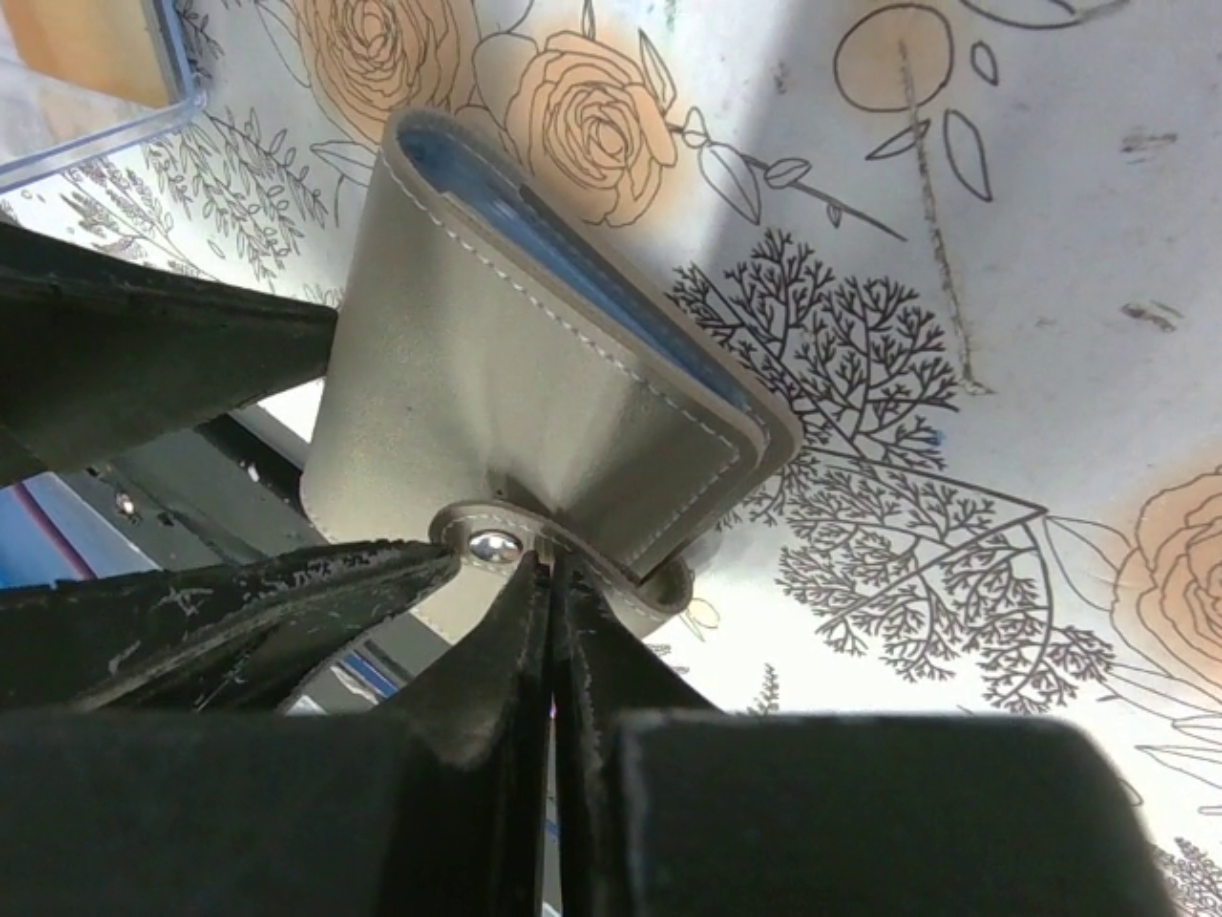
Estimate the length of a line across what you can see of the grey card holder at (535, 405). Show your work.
Physical size ≈ 8.1 cm
Opposite edges: (341, 312), (795, 447)
Apparent size = sqrt((795 - 341)^2 + (447 - 312)^2) = 474 px
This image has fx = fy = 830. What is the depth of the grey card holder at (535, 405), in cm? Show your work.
Depth = focal length * physical size / apparent size = 830 * 8.1 / 474 = 14.2 cm
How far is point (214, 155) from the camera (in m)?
0.173
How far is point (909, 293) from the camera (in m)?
0.102
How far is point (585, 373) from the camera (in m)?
0.122
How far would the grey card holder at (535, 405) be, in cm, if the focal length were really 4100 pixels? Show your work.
Depth = focal length * physical size / apparent size = 4100 * 8.1 / 474 = 70.1 cm
